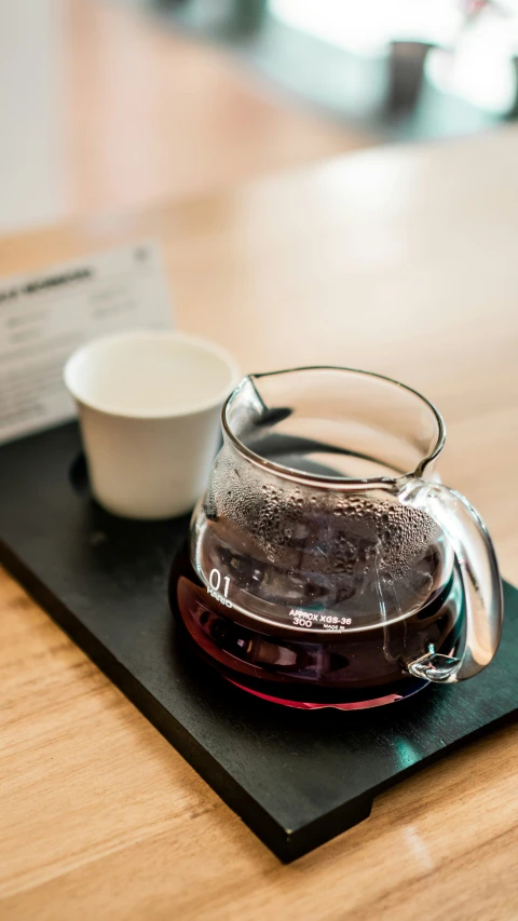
* **depth reading for the surface at x=16, y=546:** 26.4 inches
* **3D distance between the glass carafe handle at x=471, y=576 and the glass coffee server at x=336, y=549:** 2.1 inches
* **Euclidean the white ceramic cup at x=150, y=417–the surface at x=207, y=569:** 3.4 inches
* **distance from camera to the glass coffee server:** 22.6 inches
* **the white ceramic cup distance from viewpoint:** 25.7 inches
* **d(the surface at x=18, y=511, the surface at x=16, y=546):** 1.2 inches
* **the surface at x=18, y=511 depth from viewpoint:** 27.4 inches
